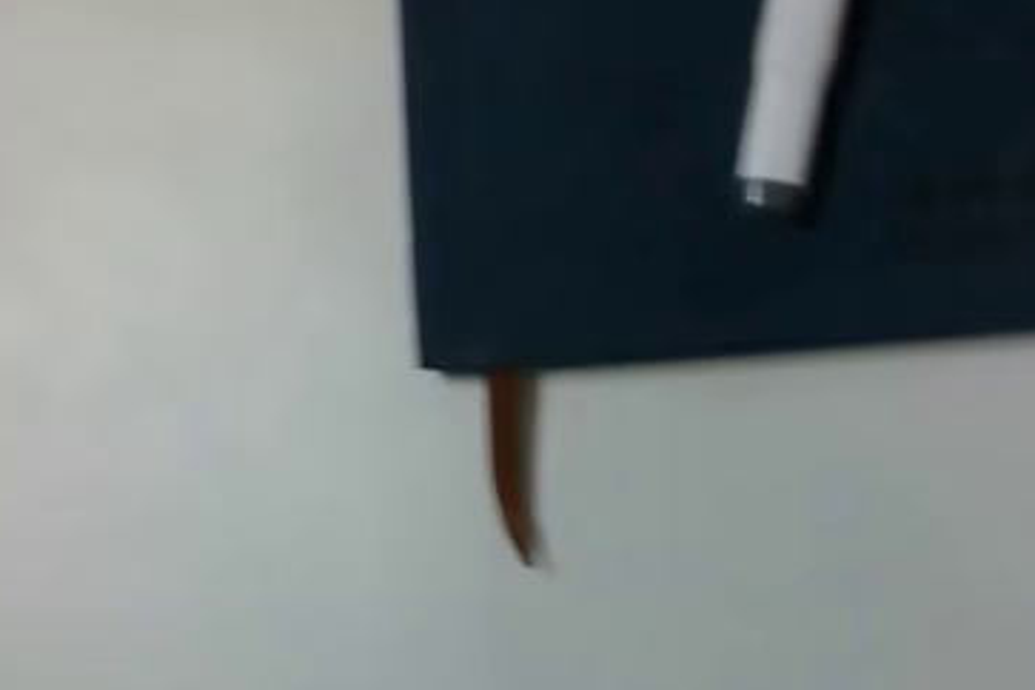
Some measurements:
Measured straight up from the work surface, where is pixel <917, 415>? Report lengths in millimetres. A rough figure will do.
~0 millimetres
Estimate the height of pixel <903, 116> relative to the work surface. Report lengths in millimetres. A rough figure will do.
~18 millimetres
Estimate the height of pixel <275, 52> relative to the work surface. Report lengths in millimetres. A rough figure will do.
~0 millimetres
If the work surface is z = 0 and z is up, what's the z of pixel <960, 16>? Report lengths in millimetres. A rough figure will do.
~18 millimetres
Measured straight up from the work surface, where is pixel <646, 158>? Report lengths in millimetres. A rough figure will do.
~16 millimetres
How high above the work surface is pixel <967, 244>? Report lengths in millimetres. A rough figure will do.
~18 millimetres
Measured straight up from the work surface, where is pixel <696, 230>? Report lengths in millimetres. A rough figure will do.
~17 millimetres
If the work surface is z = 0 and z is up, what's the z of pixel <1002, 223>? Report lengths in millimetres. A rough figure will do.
~18 millimetres
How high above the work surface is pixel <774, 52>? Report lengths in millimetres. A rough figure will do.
~32 millimetres
